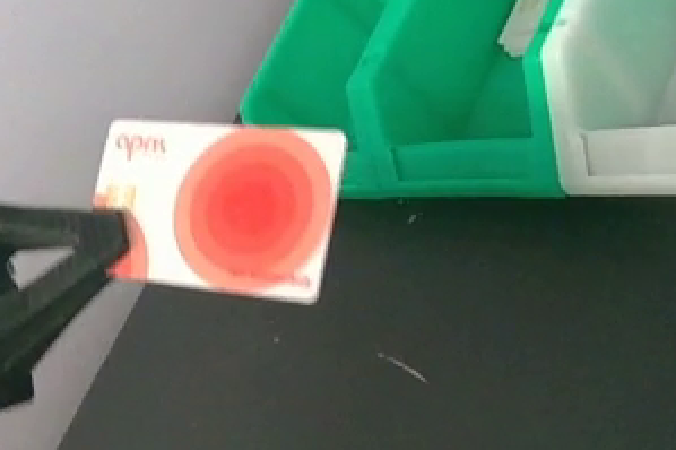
Is the width of the thin card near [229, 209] greater than 0.1 m? -> No.
To get the thin card over to the green bin near [385, 53], would it have to go right or left in the image? -> Right.
If you start at the thin card and move toward the green bin near [385, 53] in the picture, do you go down or up? -> Up.
compared to the green bin near [385, 53], is the thin card closer to or farther from the camera? -> Closer.
